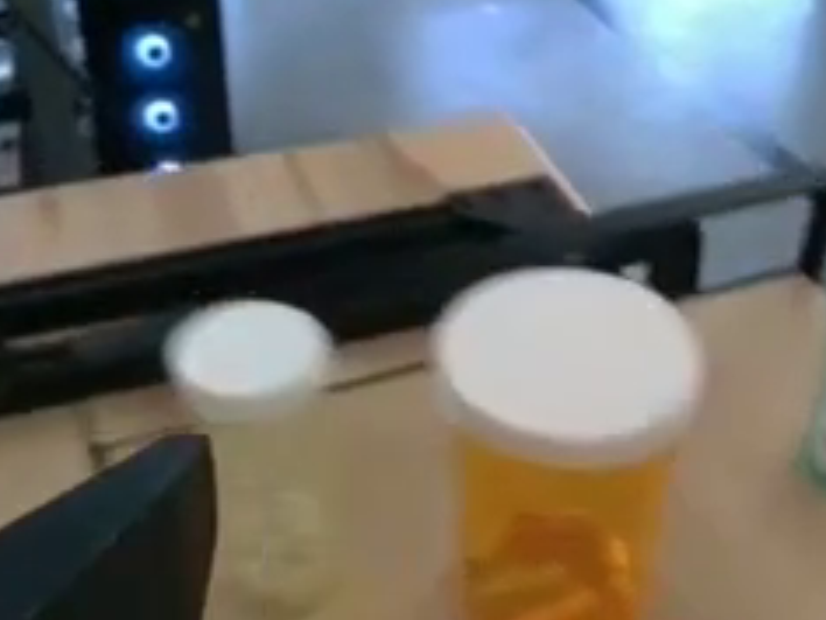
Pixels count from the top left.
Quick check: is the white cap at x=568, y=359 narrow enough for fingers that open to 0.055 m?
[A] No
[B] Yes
[B]
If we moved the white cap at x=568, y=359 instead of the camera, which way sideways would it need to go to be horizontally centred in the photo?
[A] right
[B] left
[B]
